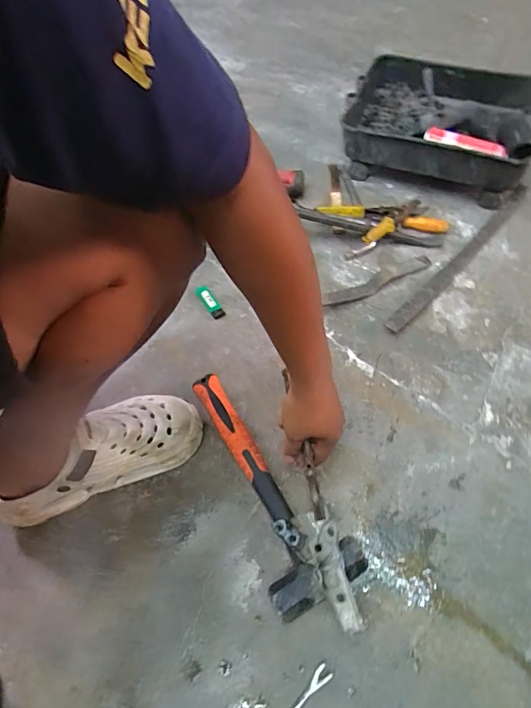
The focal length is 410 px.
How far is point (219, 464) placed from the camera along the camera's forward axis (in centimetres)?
63.9

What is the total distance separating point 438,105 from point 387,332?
0.59 meters

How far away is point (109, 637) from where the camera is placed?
53.0 centimetres

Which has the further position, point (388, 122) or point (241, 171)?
point (388, 122)

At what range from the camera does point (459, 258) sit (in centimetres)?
78.4

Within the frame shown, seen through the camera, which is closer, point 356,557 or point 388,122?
point 356,557

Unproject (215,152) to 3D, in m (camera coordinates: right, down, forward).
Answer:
(-0.030, -0.133, 0.296)

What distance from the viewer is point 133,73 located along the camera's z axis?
0.755 ft

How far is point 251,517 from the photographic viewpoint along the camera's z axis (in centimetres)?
58.4

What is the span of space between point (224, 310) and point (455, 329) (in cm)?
43.1

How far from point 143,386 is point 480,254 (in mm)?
686

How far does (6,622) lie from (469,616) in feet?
1.99

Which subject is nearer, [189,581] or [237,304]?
[189,581]

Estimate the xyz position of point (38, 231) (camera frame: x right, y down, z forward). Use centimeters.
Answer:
(-16.9, -9.0, 35.0)

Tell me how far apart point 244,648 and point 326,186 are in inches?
36.09

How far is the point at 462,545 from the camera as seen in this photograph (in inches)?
20.03

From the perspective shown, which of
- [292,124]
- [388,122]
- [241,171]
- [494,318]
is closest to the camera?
[241,171]

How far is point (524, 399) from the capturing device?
610 millimetres

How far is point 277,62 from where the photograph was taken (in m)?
1.24

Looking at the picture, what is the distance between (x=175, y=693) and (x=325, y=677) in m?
0.18

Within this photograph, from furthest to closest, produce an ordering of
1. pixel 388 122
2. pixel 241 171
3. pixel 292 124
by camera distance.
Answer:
pixel 292 124, pixel 388 122, pixel 241 171

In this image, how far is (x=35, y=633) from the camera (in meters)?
0.55

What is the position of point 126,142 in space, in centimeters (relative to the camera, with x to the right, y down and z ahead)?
(-7.4, -11.6, 25.4)
